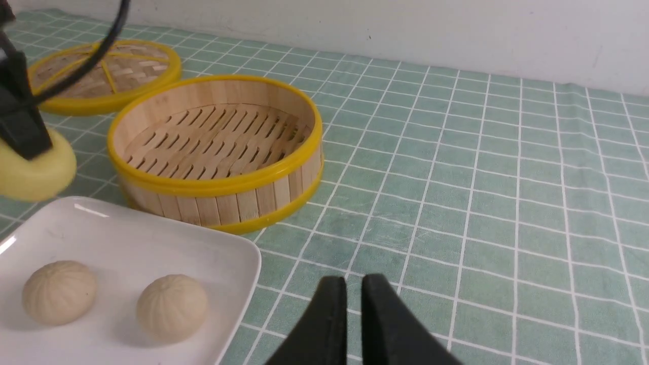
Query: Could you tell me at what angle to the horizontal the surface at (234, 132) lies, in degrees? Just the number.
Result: 1
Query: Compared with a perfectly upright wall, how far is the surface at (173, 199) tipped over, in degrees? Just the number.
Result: 1
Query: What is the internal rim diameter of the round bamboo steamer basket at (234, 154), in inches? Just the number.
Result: 8.7
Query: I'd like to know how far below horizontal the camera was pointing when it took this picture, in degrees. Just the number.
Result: 38
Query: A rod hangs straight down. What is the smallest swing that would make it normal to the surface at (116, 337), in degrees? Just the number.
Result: 2
